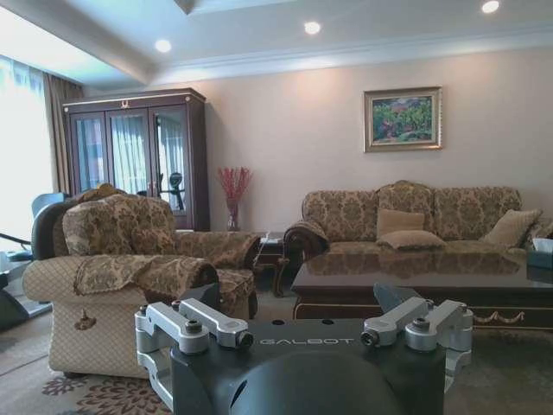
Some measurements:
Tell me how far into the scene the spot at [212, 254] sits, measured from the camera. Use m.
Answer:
2.52 metres
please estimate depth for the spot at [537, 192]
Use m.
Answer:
3.51 metres
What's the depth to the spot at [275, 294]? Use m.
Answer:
3.23 metres
